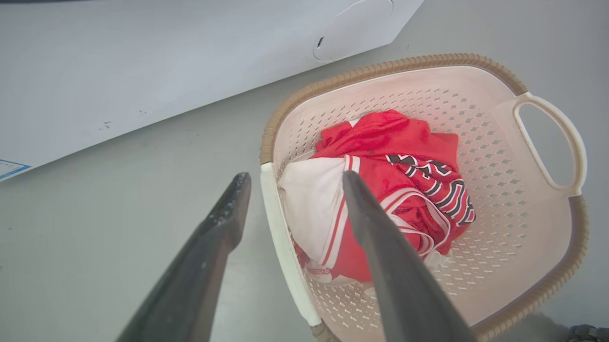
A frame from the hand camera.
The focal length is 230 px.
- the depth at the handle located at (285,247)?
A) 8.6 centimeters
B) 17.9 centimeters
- B
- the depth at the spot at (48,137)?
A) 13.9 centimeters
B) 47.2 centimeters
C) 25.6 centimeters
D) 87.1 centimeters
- C
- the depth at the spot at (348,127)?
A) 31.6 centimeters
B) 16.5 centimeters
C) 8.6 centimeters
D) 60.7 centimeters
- A
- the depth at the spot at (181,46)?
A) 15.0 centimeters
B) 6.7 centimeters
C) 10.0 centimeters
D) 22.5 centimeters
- D
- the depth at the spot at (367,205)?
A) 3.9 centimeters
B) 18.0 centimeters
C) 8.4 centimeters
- C
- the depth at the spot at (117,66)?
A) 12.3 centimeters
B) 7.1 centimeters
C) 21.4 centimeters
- C
